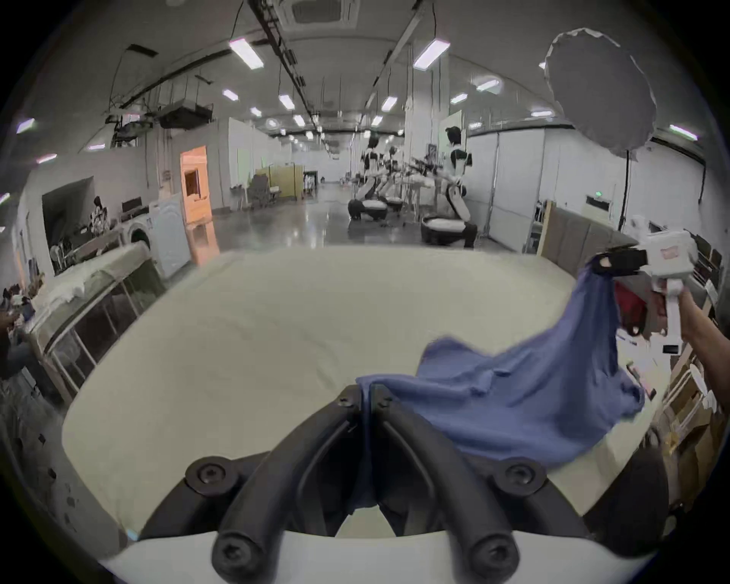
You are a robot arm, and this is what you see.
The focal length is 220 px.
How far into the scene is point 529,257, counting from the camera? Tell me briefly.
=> Point 529,257 is at a depth of 1090 millimeters.
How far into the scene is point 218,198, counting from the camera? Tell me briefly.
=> Point 218,198 is at a depth of 5290 millimeters.
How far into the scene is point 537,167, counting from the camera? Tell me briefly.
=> Point 537,167 is at a depth of 1856 millimeters.
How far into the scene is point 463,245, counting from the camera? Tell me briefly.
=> Point 463,245 is at a depth of 2531 millimeters.
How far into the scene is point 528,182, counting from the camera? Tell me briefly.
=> Point 528,182 is at a depth of 2091 millimeters.
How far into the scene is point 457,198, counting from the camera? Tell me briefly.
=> Point 457,198 is at a depth of 2387 millimeters.
